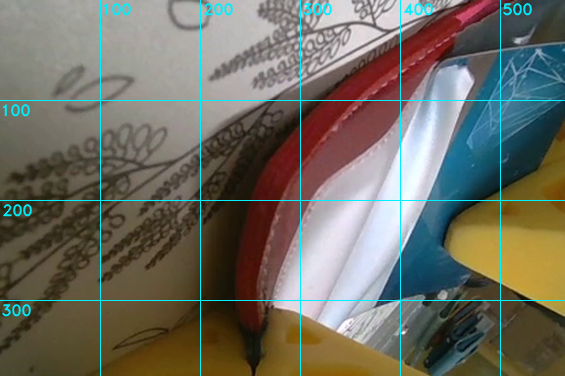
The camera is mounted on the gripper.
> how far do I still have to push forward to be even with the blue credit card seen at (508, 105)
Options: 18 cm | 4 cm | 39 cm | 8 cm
4 cm
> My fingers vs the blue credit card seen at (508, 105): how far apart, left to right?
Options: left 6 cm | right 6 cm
right 6 cm
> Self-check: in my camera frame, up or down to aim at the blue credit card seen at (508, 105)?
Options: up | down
up
